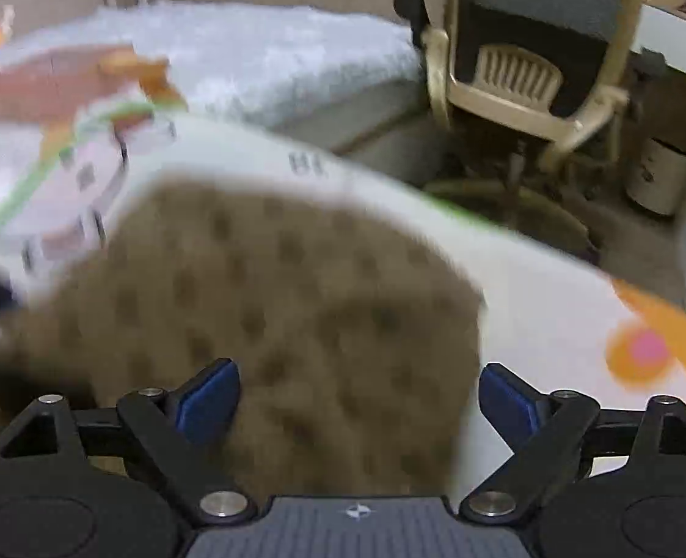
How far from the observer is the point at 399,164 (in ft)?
3.768

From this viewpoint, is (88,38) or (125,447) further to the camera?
(88,38)

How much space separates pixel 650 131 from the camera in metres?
1.384

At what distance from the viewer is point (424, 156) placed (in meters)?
1.260

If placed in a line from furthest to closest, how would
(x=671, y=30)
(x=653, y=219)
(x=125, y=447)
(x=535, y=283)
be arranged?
(x=653, y=219) → (x=671, y=30) → (x=535, y=283) → (x=125, y=447)

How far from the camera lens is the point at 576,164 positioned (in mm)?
896

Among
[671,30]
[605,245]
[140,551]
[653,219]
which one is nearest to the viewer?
[140,551]

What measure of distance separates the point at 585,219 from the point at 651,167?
0.418m

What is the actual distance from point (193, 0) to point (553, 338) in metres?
1.986

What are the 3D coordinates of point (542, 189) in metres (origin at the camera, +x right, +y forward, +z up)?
(0.592, 1.241, 0.262)

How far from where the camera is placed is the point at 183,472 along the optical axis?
63 mm

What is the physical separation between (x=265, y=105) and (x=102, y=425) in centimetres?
60.9

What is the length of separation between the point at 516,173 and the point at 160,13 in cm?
132.5

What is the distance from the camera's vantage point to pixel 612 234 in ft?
4.412

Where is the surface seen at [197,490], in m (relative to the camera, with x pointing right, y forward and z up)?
(-0.021, 0.058, -0.030)

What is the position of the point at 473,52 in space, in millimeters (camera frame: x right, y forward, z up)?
(298, 925, 521)

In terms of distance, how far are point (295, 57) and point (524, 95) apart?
0.507 metres

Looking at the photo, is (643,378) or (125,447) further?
(643,378)

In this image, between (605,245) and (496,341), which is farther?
(605,245)

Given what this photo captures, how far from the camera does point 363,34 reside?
1.003 metres

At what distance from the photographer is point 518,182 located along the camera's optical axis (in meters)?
1.207

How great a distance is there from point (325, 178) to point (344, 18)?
1.117 meters

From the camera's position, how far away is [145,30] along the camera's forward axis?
1030 mm
